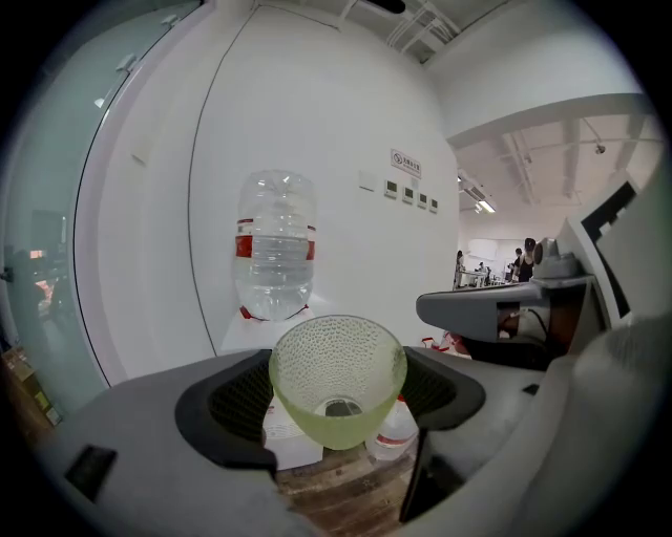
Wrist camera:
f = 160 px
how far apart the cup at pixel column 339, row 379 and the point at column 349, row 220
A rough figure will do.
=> 725 mm.
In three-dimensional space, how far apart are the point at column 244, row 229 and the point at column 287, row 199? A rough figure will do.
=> 144 mm.
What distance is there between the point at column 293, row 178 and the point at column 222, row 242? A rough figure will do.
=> 384 mm.
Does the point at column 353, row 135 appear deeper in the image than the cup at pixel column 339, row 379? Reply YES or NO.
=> YES.
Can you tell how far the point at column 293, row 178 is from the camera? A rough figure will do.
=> 413 mm.
